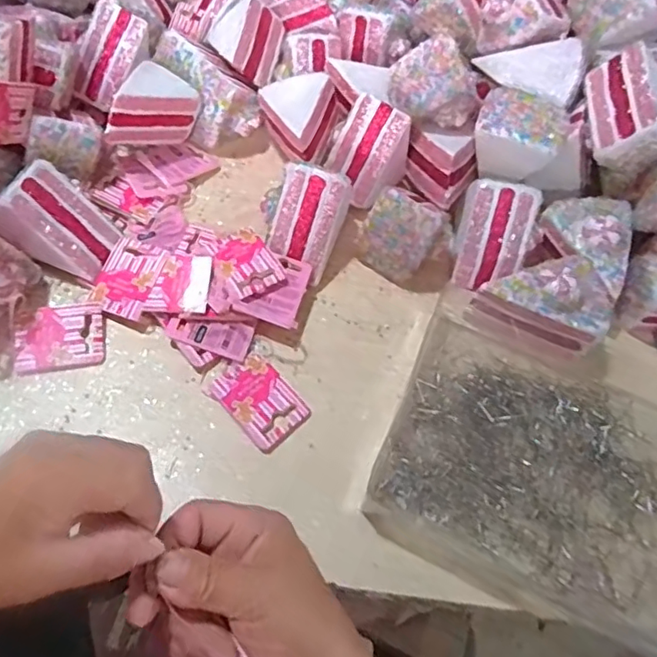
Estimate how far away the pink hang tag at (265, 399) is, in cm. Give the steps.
Edges: (226, 365), (291, 435)
True size ≈ 6.6 cm
Size in the image = √((291 − 226)² + (435 − 365)²) = 96 px
Focal length ≈ 580 px
Distance = focal length × true size ÷ size in the image = 580 × 6.6 ÷ 96 = 39.9 cm
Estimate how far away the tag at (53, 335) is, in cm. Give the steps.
Edges: (13, 340), (105, 340)
True size ≈ 6.7 cm
Size in the image = 105 − 13 = 92 px
Distance = focal length × true size ÷ size in the image = 580 × 6.7 ÷ 92 = 42.2 cm
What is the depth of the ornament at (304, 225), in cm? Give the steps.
Edges: (346, 178), (310, 286)
True size ≈ 9.0 cm
Size in the image = √((346 − 310)² + (286 − 178)²) = 114 px
Distance = focal length × true size ÷ size in the image = 580 × 9.0 ÷ 114 = 45.8 cm
